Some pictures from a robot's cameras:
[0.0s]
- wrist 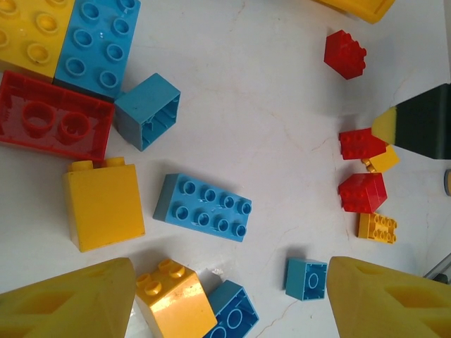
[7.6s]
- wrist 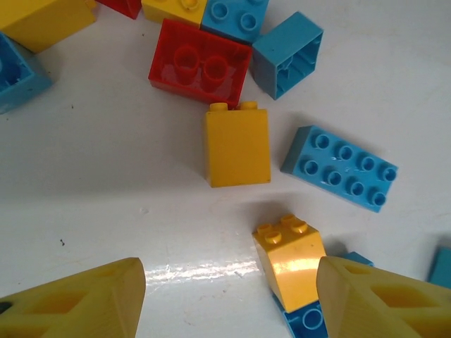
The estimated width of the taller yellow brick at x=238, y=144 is 0.033 m.
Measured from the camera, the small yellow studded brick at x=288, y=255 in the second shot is 0.149 m away.
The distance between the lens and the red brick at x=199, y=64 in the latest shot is 0.147 m.
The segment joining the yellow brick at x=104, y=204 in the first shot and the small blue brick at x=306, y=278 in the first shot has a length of 0.183 m.
